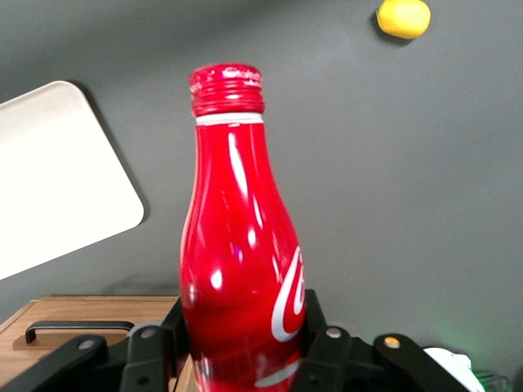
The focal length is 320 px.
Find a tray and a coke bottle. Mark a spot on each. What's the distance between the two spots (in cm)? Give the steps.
Tray: pixel (57, 180), depth ≈ 53.9 cm
Coke bottle: pixel (239, 245), depth ≈ 11.0 cm
Offset across the image ≈ 35.2 cm
Depth offset = 53.9 - 11.0 = 42.9 cm
Straight-line distance = √(offset across the image² + depth offset²) = √(35.2² + 42.9²) = 55.5 cm
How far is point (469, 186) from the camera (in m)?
0.575
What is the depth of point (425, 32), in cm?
49.7
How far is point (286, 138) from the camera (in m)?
0.536
